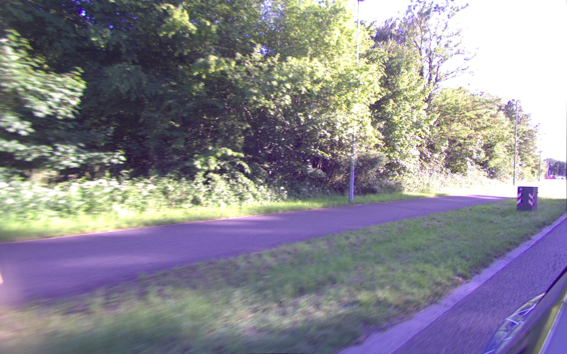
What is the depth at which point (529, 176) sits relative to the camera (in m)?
49.3

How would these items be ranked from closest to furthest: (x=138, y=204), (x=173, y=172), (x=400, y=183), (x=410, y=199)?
(x=138, y=204) < (x=173, y=172) < (x=410, y=199) < (x=400, y=183)

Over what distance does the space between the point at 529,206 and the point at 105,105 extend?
1732cm

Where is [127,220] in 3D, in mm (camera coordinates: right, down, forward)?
(-3640, 1069, 6992)

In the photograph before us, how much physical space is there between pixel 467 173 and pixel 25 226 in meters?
30.5

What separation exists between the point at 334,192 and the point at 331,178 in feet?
7.70

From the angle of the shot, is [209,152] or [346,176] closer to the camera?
[209,152]

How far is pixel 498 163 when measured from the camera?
35204 millimetres

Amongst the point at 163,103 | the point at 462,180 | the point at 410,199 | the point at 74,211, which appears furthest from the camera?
the point at 462,180

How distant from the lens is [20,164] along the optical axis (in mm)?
9089

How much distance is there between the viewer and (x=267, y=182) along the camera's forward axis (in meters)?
12.1

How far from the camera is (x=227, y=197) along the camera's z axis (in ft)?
32.2

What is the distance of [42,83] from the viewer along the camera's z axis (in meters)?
6.71

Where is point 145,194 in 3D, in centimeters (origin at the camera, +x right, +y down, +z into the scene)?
(-384, 56, 838)

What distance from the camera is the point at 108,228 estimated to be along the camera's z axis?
6.38 meters

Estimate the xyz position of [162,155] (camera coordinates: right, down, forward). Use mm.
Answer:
(-3887, -580, 9744)

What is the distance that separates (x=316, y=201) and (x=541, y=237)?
6679 millimetres

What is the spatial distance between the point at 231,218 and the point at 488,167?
37797 millimetres

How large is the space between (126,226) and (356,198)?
9.17 meters

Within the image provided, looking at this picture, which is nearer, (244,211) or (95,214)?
(95,214)

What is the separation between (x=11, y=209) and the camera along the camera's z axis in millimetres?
6238

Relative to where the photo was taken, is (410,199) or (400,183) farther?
(400,183)

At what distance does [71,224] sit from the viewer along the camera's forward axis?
612cm
